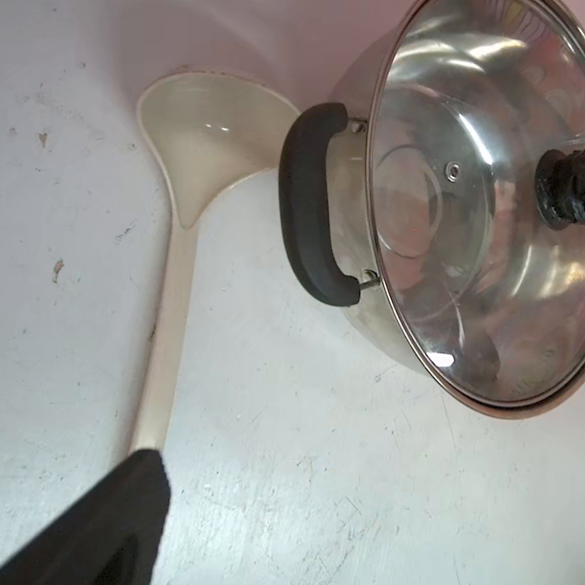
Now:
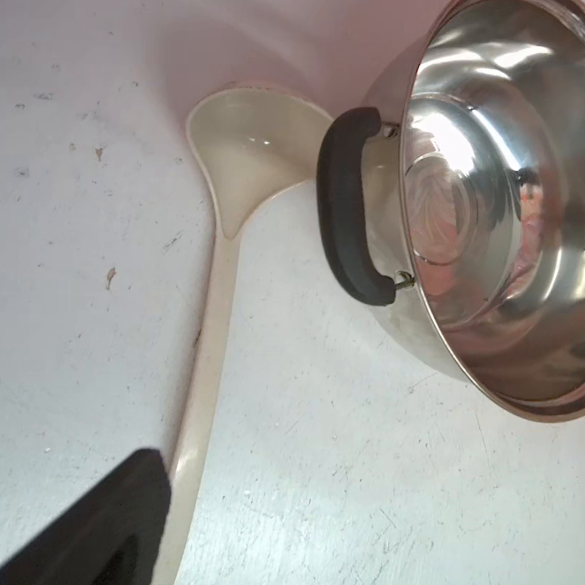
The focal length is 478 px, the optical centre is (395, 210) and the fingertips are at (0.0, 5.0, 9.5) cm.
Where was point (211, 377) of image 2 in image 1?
[168, 371]
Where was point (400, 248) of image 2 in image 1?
[366, 245]
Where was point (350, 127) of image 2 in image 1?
[314, 125]
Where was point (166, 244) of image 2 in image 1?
[118, 235]
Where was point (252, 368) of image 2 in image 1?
[212, 361]
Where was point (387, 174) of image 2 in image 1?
[356, 169]
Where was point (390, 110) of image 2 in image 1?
[358, 105]
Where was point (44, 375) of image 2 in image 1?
out of view
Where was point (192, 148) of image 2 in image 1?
[145, 134]
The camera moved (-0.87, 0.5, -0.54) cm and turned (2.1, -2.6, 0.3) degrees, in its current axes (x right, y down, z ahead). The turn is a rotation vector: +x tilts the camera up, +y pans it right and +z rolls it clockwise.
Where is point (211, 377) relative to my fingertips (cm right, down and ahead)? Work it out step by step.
In image 1: (168, 371)
Lens distortion: small
With the camera's turn undone = (168, 371) rotated by (-2.1, 2.6, -0.3) degrees = (192, 388)
Shift in x = 192 − 211 = -19 px
Pixels from centre = 192 − 395 = -203 px
Depth = (focal length × move right − pixels from centre × move ahead) / shift = (478 × (-0.87) − (-203) × (-0.54)) / (-19) = (-415.86 − 109.62) / (-19) = -525.48 / (-19) = 27.7 cm
Right of the camera ≈ -10.7 cm
Down from the camera ≈ 9.1 cm
From the fingertips = (right, down, depth) − fingertips = (-10.7, 9.1, 27.7) − (0.0, 5.0, 9.5) = (-10.7, 4.1, 18.2) cm
Between the fingers? no
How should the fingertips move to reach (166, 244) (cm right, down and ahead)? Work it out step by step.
In image 1: (118, 235)
Lens distortion: small
With the camera's turn undone = (118, 235) rotated by (-2.1, 2.6, -0.3) degrees = (146, 253)
Shift in x = 146 − 166 = -20 px
Pixels from centre = 146 − 395 = -249 px
Depth = (focal length × move right − pixels from centre × move ahead) / shift = (478 × (-0.87) − (-249) × (-0.54)) / (-20) = (-415.86 − 134.46) / (-20) = -550.32 / (-20) = 27.5 cm
Right of the camera = (x − centre x) × depth / focal length = (166 − 395) × 27.5 / 478 = -13.2 cm
Down from the camera = (y − centre y) × depth / focal length = (244 − 210) × 27.5 / 478 = 2.0 cm
From the fingertips = (right, down, depth) − fingertips = (-13.2, 2.0, 27.5) − (0.0, 5.0, 9.5) = (-13.2, -3.0, 18.0) cm
Between the fingers? no
